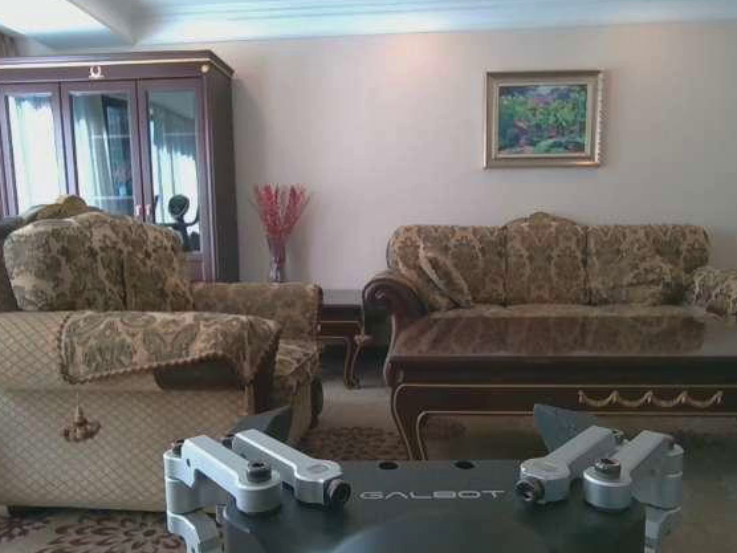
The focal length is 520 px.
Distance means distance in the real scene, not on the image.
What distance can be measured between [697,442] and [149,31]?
4.209m

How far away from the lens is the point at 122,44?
3.858 meters

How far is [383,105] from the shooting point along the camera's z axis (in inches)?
145.67

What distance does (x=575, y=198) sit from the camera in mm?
3599

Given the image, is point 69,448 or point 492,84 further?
point 492,84

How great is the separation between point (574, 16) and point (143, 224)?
309.1 cm

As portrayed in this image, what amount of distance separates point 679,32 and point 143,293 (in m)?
3.690

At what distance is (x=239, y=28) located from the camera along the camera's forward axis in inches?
148.22

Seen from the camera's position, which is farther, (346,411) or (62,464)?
(346,411)

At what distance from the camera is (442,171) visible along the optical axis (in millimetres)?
3688

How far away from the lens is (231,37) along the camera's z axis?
12.400 ft

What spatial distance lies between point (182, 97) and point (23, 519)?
2.616 m

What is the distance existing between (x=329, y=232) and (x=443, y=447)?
6.634ft

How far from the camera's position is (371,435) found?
233.0 cm

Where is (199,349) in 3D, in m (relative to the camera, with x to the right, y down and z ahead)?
(-0.449, 0.195, 1.400)

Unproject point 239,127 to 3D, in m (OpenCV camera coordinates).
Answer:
(-0.925, -1.064, 3.817)

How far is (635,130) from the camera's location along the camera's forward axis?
11.562ft

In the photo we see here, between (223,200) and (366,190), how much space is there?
98.8cm

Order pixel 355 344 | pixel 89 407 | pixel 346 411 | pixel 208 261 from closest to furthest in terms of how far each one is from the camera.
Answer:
pixel 89 407 < pixel 346 411 < pixel 355 344 < pixel 208 261

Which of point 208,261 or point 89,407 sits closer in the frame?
point 89,407

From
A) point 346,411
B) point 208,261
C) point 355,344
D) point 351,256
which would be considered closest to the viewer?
point 346,411

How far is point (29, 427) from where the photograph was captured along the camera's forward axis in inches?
63.47

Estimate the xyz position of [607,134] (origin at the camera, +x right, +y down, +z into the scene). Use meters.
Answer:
(1.643, -0.974, 3.547)
